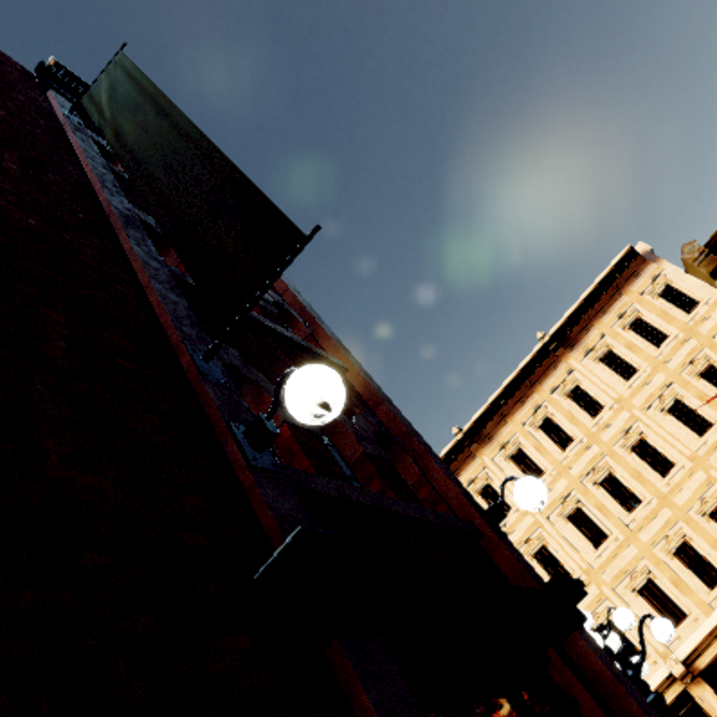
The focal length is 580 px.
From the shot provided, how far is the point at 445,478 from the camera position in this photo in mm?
5599

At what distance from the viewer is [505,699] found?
3.62 m

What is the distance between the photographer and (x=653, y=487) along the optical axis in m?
18.4

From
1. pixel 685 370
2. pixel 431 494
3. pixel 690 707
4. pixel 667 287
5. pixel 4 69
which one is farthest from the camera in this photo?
pixel 667 287

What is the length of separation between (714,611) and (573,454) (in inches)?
237

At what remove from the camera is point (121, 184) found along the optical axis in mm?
6669

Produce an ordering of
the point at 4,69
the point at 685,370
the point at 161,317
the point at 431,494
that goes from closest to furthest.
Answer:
1. the point at 161,317
2. the point at 431,494
3. the point at 4,69
4. the point at 685,370

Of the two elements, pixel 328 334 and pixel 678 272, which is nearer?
pixel 328 334

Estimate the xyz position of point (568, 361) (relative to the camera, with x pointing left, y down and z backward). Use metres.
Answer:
(-8.07, 0.04, -21.57)

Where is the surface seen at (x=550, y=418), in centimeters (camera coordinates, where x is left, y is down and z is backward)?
(-728, 221, -2146)

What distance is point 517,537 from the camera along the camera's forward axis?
67.7 feet

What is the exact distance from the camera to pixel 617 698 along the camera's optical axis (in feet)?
13.8

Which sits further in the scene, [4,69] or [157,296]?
[4,69]

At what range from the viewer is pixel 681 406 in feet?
61.8

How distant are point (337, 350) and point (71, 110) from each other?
4.24 meters

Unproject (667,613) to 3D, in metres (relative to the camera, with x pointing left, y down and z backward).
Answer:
(-9.34, 7.61, -17.32)

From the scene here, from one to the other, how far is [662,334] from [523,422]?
597 centimetres

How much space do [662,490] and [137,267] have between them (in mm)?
18853

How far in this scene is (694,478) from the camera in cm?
1785

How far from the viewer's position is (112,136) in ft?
19.2

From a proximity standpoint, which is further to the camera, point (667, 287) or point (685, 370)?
point (667, 287)

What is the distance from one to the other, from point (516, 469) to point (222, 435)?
20.0 metres

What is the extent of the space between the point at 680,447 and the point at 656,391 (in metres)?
2.01
